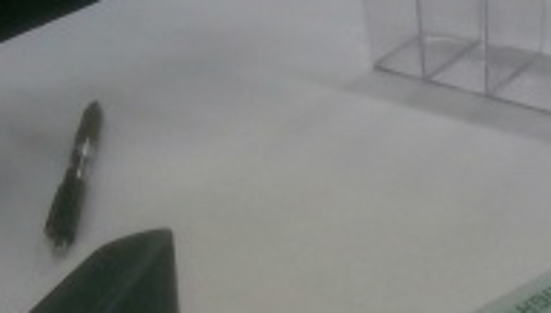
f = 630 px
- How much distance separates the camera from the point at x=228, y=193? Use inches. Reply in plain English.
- From where the picture was taken, the point at x=228, y=193 is about 11.9 in away.
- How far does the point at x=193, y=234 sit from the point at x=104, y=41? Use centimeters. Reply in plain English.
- The point at x=104, y=41 and the point at x=193, y=234 sit about 27.6 cm from each other.
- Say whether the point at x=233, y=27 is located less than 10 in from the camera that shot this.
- no
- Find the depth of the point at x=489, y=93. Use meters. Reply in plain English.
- The range from the camera to the point at x=489, y=93 is 0.325 m.
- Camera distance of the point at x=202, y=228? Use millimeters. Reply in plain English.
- Measured from the camera, the point at x=202, y=228 is 285 mm away.
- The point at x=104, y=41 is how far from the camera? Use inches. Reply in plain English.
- The distance from the camera to the point at x=104, y=41 is 20.1 in.
